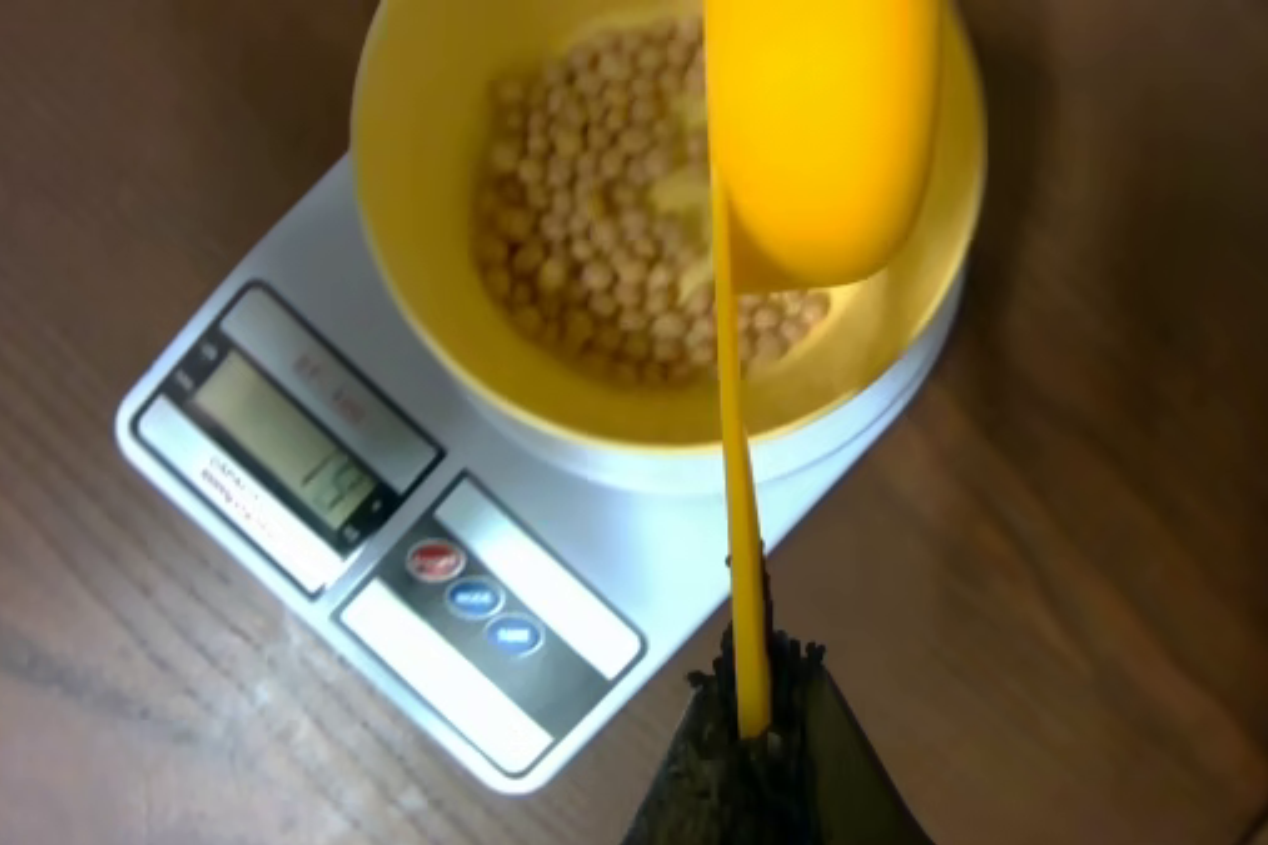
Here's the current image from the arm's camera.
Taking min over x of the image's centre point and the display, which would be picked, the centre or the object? the object
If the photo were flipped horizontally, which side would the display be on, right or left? right
